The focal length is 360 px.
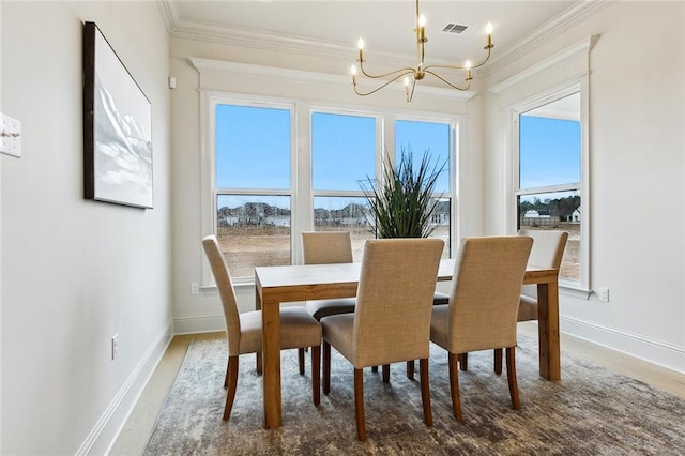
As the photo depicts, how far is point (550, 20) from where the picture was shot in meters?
3.37

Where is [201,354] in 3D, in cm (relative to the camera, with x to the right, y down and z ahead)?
(-111, 100, 285)

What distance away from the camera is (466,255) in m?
1.85

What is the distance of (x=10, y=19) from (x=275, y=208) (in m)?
2.80

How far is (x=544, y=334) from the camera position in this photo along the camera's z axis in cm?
239

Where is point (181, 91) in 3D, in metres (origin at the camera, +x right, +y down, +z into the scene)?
(-1.52, -1.28, 3.40)

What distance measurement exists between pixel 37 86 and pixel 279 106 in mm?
2729

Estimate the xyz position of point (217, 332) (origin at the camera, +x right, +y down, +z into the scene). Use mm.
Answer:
(-1191, 997, 3455)

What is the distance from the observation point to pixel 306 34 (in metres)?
3.58

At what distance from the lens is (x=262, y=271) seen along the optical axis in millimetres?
2426

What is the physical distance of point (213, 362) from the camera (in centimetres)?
269

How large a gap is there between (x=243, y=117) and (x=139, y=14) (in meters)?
1.38

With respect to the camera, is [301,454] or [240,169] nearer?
[301,454]

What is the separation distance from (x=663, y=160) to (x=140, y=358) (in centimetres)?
382

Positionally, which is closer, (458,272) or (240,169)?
(458,272)

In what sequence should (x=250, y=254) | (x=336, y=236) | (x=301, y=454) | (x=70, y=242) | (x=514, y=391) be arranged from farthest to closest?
(x=250, y=254) > (x=336, y=236) > (x=514, y=391) > (x=301, y=454) > (x=70, y=242)

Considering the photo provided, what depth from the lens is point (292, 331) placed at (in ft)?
6.48

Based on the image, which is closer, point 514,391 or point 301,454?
point 301,454

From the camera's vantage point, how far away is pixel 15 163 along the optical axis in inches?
40.8

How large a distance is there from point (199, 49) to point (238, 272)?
220cm

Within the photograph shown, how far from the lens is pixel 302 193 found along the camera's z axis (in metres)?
3.80

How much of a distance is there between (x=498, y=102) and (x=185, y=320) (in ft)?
13.5

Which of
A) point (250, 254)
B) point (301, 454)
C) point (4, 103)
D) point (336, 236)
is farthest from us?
point (250, 254)
